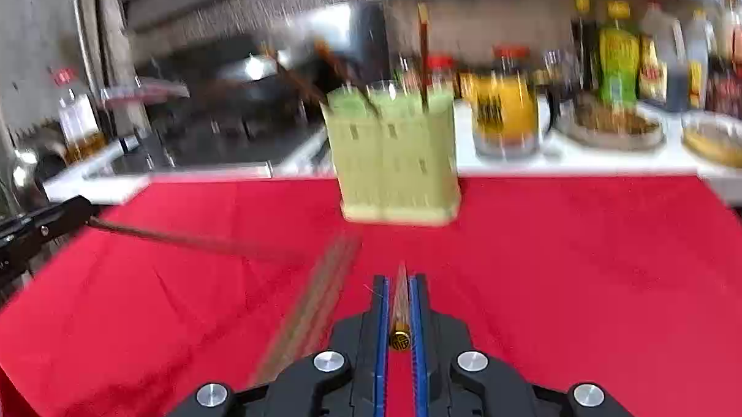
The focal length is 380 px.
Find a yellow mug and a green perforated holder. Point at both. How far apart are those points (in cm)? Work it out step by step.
Yellow mug: at (500, 119), depth: about 51.2 cm
Green perforated holder: at (396, 155), depth: about 40.2 cm
Gap in the image plane: about 16.0 cm
Depth gap = 51.2 - 40.2 = 11.0 cm
Straight-line distance = sqrt(gap in the image plane^2 + depth gap^2) = sqrt(16.0^2 + 11.0^2) = 19.4 cm
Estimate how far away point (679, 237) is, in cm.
32.4
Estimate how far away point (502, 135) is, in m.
0.522
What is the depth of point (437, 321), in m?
0.095
